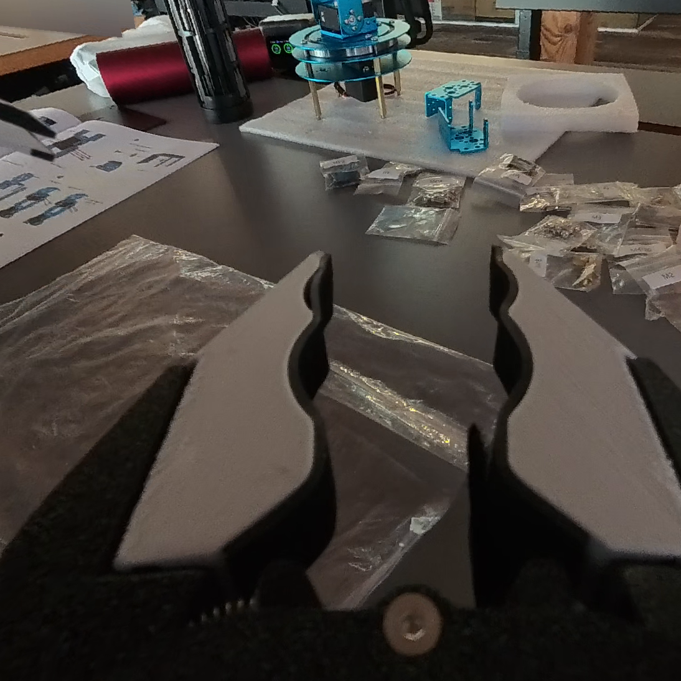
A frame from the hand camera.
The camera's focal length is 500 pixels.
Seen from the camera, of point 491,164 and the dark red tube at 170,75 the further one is the dark red tube at 170,75.
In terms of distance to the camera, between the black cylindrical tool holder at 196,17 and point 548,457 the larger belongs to the black cylindrical tool holder at 196,17.
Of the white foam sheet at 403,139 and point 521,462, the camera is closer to point 521,462.
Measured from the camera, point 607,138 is 16 in away.
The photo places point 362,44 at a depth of 18 in.
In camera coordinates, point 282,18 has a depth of 27 in.
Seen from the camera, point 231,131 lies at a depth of 21 in.
